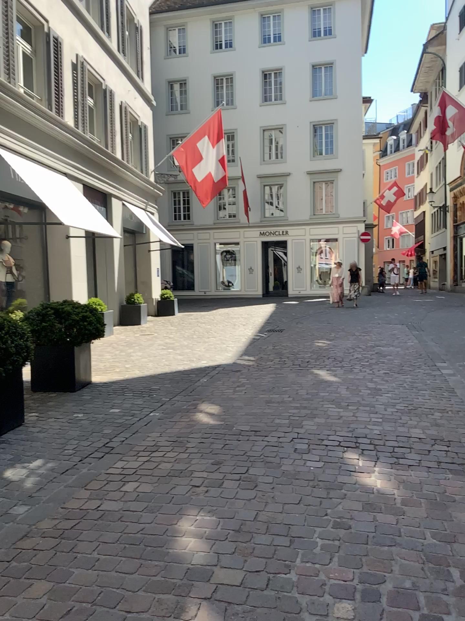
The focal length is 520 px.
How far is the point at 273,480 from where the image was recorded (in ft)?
10.2

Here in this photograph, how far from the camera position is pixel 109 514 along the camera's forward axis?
108 inches

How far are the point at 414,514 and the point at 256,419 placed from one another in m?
1.87

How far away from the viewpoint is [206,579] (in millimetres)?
2139

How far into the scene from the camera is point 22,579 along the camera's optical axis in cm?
221

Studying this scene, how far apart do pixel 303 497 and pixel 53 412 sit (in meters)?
2.87

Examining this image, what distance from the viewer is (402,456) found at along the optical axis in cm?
350

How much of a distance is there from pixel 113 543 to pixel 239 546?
23.6 inches

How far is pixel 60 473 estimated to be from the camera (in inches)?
133

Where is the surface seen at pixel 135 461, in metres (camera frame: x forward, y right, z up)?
(3.53, -0.67, -1.04)

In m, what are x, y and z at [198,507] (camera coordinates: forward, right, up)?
(2.79, -0.19, -1.07)

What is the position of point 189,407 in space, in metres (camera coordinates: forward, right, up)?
(4.85, -0.42, -0.93)

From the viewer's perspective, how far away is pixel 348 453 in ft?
11.7

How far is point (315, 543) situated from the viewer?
94.5 inches

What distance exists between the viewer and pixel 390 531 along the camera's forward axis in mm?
2502
